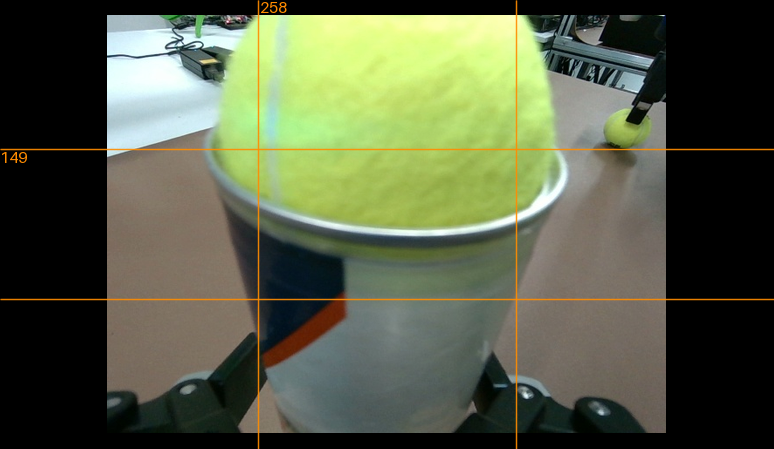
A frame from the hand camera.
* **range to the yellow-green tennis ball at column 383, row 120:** 0.061 m.
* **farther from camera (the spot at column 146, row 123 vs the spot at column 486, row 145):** The spot at column 146, row 123.
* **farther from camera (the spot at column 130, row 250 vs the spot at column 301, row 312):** The spot at column 130, row 250.
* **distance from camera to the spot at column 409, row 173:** 0.064 m.
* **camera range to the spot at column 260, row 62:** 0.062 m.
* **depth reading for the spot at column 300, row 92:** 0.061 m.
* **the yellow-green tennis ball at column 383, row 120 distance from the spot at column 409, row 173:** 0.011 m.
